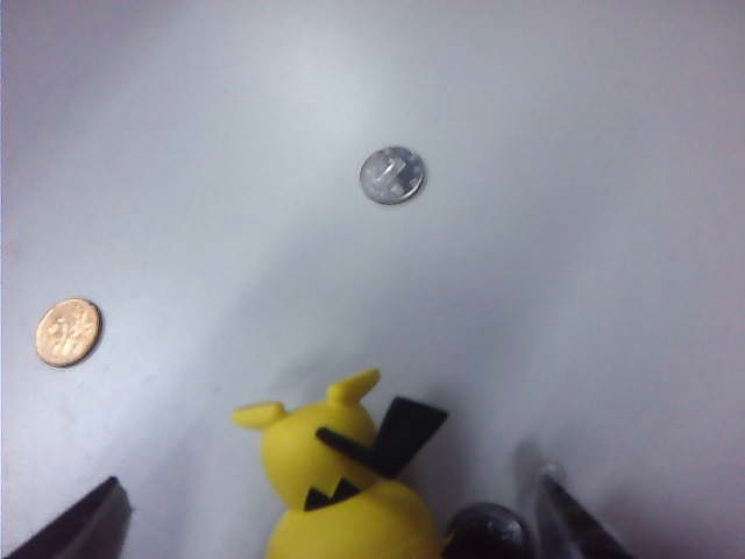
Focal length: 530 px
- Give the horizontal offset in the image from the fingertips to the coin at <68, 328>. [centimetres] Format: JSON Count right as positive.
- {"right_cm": -8.2}
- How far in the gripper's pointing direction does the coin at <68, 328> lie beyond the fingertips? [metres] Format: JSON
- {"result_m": 0.060}
